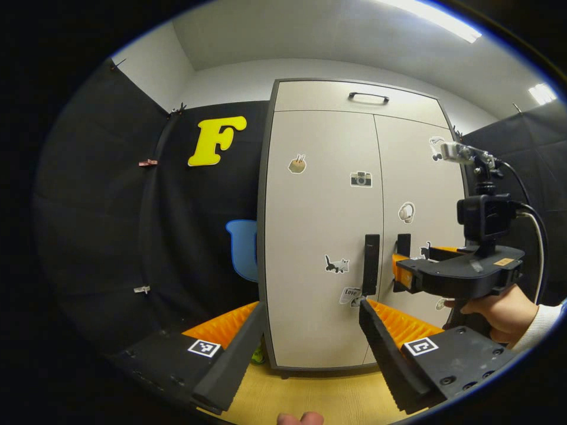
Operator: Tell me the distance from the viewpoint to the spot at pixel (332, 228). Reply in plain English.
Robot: 37.6 centimetres or so.
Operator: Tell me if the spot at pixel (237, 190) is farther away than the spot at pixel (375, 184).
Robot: yes
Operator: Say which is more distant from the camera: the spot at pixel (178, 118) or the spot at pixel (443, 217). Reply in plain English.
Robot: It would be the spot at pixel (178, 118).
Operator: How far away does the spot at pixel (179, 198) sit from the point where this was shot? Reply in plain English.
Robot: Around 76.9 centimetres.
